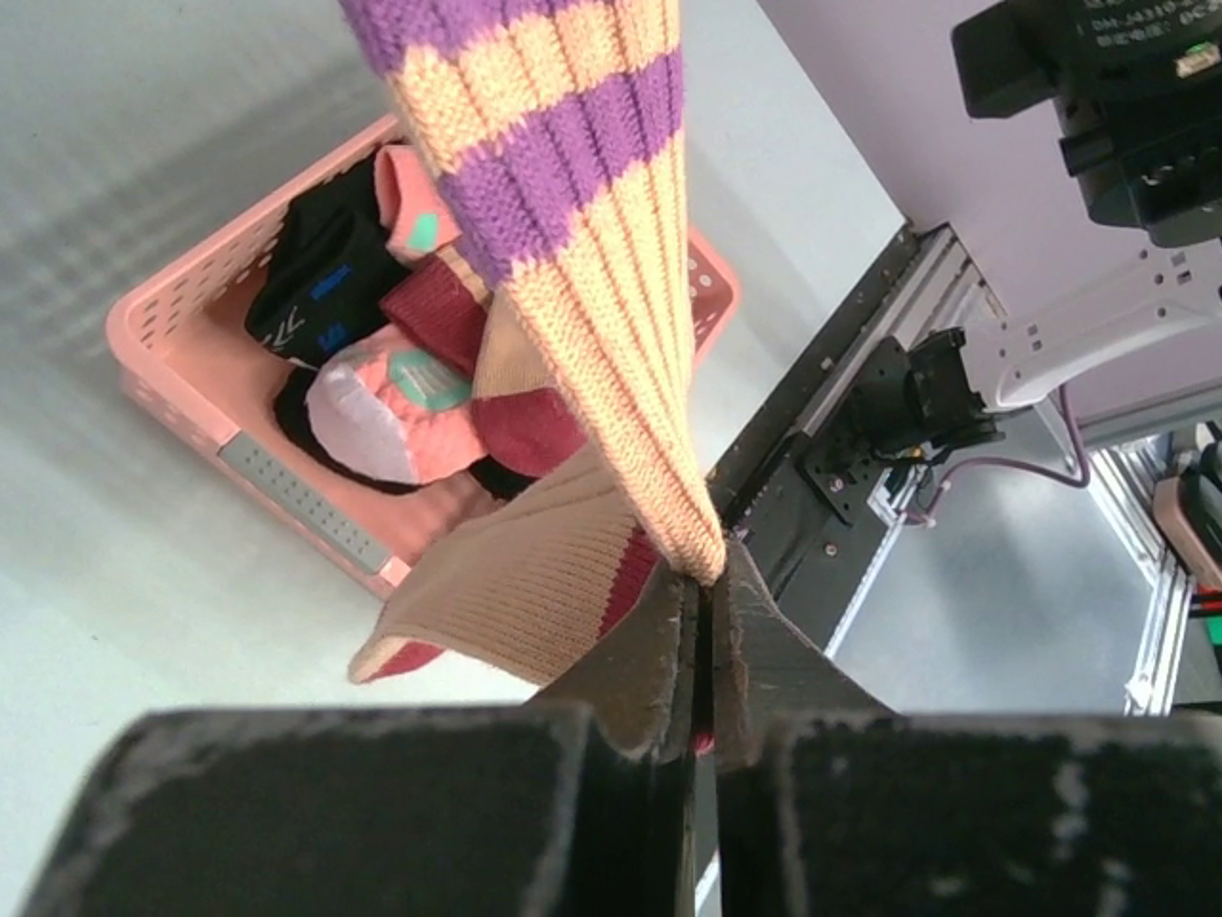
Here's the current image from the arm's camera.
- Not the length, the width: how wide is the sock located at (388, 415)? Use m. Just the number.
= 0.084
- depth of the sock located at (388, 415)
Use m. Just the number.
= 0.394
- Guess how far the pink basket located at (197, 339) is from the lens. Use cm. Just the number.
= 39.8
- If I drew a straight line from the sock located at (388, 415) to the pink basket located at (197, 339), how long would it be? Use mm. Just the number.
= 103
